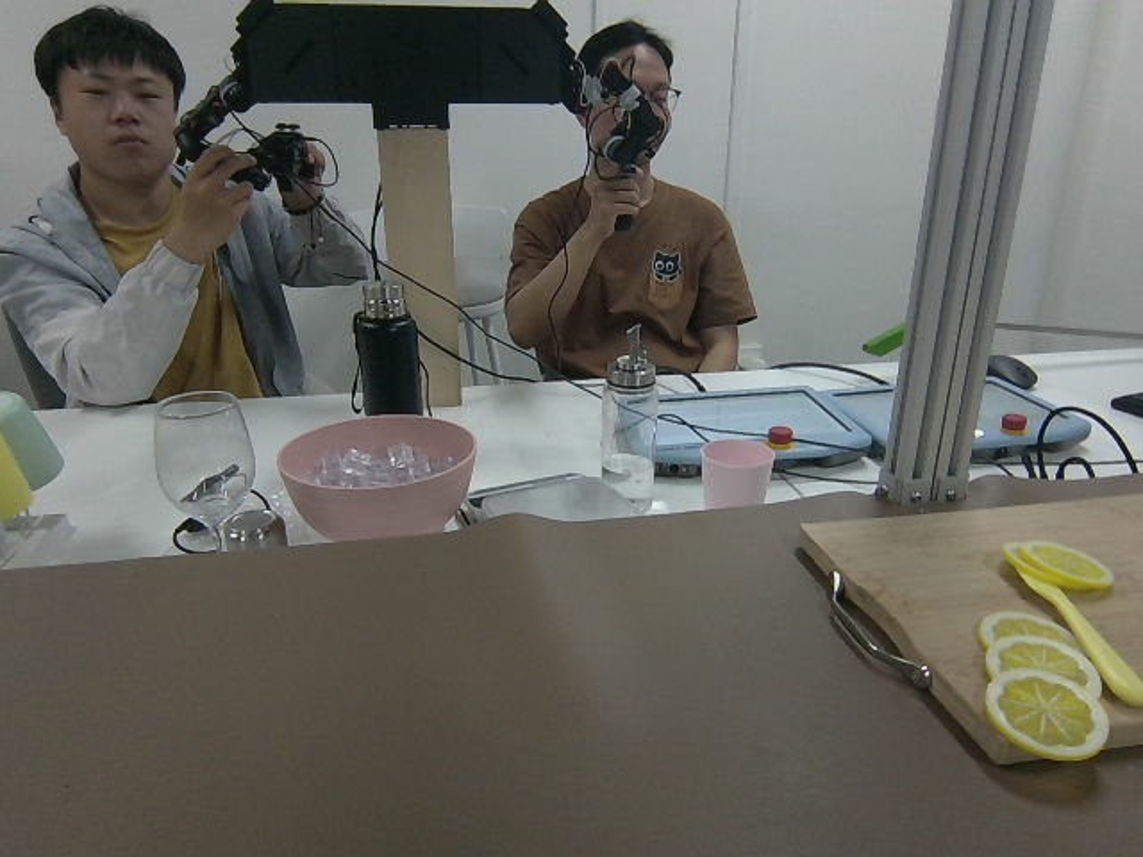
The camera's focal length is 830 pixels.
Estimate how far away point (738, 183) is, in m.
2.54
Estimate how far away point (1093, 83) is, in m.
2.33
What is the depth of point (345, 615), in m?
0.55
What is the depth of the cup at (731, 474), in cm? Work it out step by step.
True span ≈ 6.8 cm
Edge pixels: (702, 474), (770, 474)
Apparent span = 770 − 702 = 68 px
Distance from the camera = focal length × true span / apparent span = 830 × 6.8 / 68 = 83.0 cm
